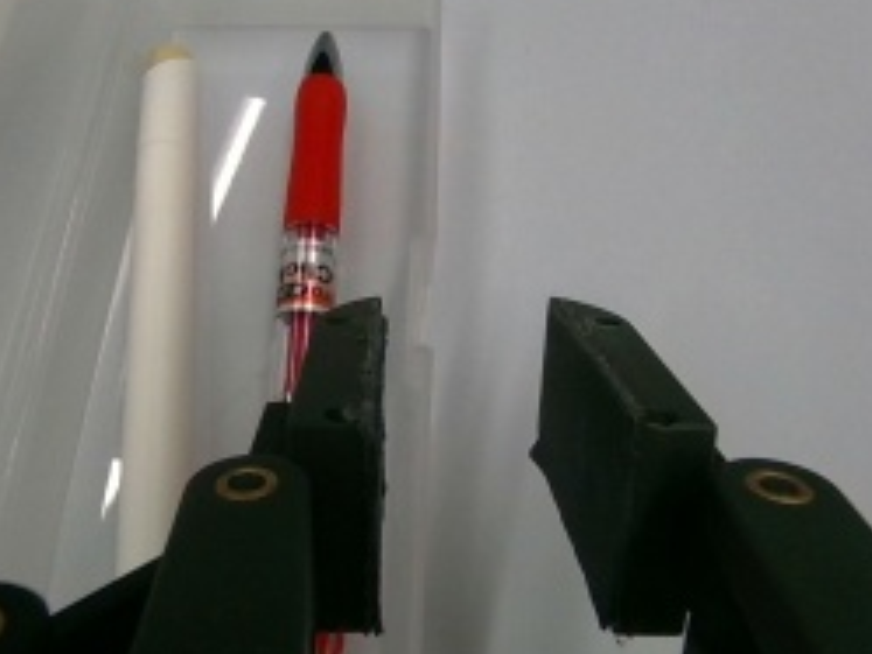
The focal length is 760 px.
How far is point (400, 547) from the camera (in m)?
0.140
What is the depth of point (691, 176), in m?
0.170
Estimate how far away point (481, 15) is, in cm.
19.2
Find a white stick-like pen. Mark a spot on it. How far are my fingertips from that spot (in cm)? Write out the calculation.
Where the fingertips would meet: pixel (464, 362), depth ≈ 11.4 cm
White stick-like pen: pixel (159, 323), depth ≈ 15.1 cm
Ahead = object depth - fingertip depth = 15.1 - 11.4 = 3.7 cm
Right of the fingertips ≈ -5.7 cm
Down from the fingertips ≈ -0.5 cm
Distance = sqrt(ahead^2 + right^2 + down^2) = sqrt(3.7^2 + (-5.7)^2 + (-0.5)^2) = 6.8 cm
